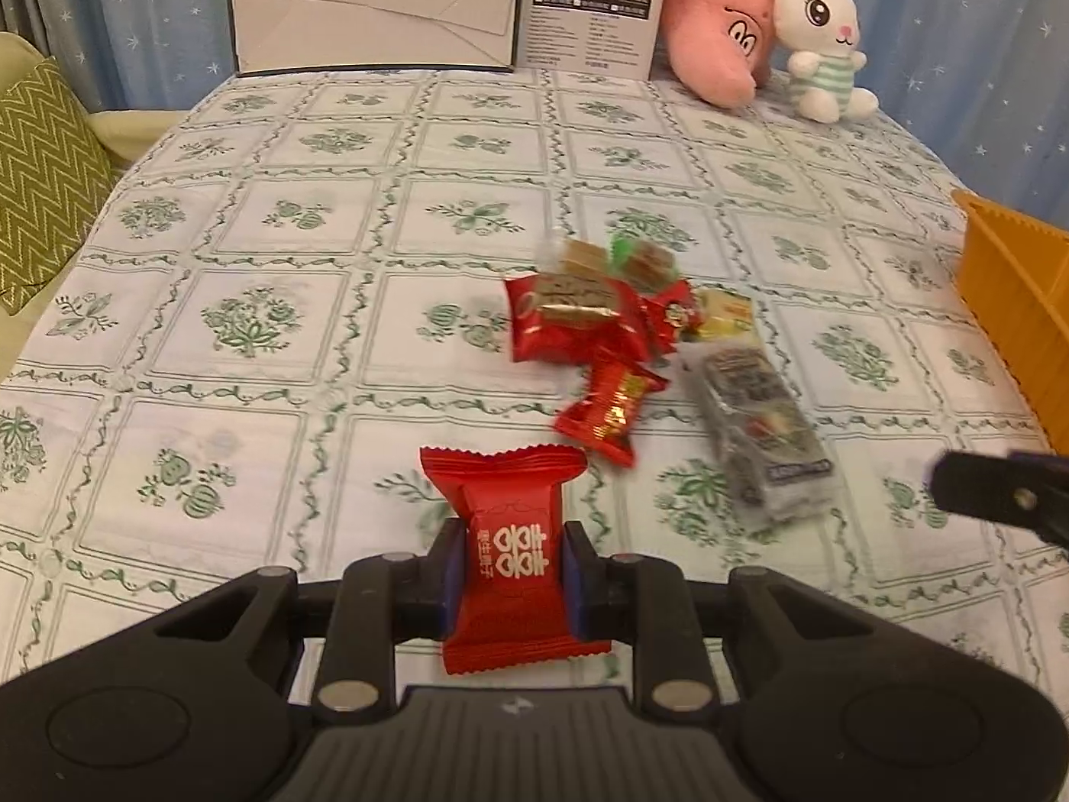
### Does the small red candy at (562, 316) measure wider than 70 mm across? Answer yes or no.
no

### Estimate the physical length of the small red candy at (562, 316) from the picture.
53 mm

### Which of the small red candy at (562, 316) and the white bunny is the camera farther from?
the white bunny

